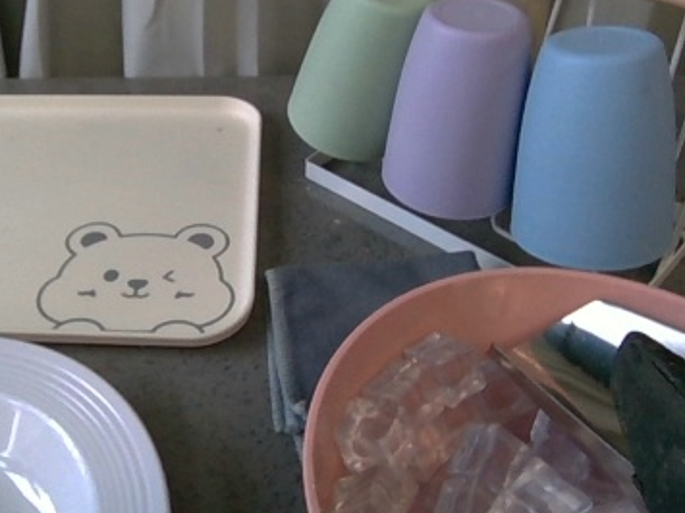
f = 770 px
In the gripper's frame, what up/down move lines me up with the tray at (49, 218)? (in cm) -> Down 21.2 centimeters
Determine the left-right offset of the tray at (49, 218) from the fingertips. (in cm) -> Left 13.2 centimeters
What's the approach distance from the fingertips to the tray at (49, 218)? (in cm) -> 35.8 centimeters
